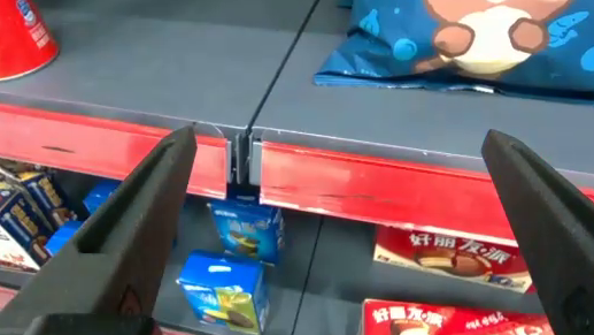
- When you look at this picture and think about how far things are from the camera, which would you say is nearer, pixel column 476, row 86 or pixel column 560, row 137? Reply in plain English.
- Pixel column 560, row 137.
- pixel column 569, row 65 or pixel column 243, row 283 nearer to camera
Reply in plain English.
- Pixel column 569, row 65 is the nearer one.
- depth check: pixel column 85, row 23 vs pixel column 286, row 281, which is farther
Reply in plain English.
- Looks like pixel column 286, row 281.
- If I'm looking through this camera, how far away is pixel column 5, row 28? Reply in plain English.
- It's roughly 27.1 cm from the lens.
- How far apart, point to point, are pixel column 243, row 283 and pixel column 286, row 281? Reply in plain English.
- Just about 13.0 cm.
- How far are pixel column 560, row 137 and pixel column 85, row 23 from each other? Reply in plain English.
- Roughly 39.9 cm in a straight line.
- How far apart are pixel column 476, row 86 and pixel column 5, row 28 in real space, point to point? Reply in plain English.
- Around 33.6 cm, point to point.
